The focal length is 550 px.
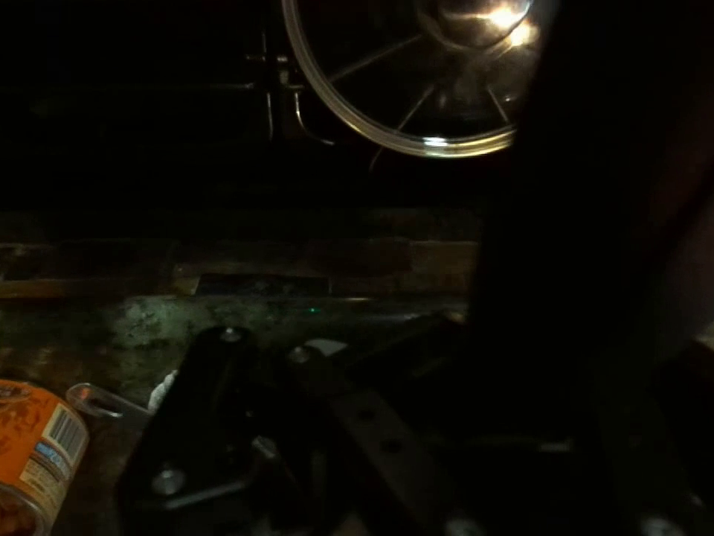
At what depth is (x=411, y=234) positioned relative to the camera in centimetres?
45.4

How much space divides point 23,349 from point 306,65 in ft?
0.731

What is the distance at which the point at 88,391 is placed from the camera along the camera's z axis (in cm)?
29.1

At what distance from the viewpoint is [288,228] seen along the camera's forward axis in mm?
447

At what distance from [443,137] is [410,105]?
30 millimetres

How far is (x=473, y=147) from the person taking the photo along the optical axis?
1.131 feet

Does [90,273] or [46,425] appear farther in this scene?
[90,273]

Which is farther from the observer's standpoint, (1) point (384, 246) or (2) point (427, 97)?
(1) point (384, 246)

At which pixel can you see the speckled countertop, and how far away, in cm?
(141,320), 29.0 cm

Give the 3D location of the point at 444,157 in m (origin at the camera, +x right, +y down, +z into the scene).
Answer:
(0.055, -0.070, 0.348)

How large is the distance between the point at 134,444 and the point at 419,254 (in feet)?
0.820

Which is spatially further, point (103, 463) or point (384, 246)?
point (384, 246)

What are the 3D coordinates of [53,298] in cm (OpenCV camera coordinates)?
(-17.1, 1.7, 29.7)

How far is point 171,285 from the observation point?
16.17 inches

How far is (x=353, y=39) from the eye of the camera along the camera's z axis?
31.4 centimetres

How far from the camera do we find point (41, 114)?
34.5cm

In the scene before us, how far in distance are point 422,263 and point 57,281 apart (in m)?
0.287

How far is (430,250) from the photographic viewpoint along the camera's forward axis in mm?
447
